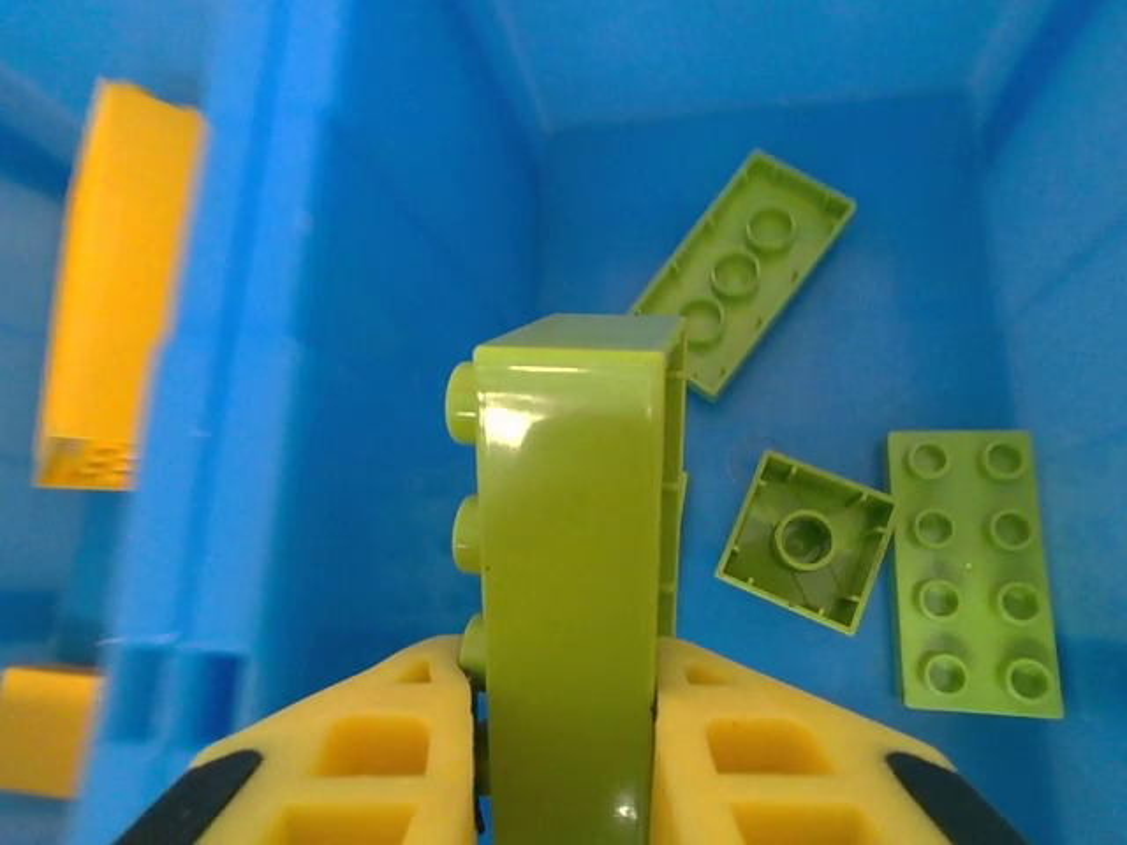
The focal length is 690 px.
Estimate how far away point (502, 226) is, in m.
0.174
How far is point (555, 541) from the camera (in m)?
0.070
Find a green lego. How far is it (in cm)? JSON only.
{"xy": [972, 581], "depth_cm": 15.5}
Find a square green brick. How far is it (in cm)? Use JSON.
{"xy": [807, 541], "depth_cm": 16.0}
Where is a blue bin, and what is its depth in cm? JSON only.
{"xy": [435, 175], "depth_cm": 13.7}
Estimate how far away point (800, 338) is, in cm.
18.7
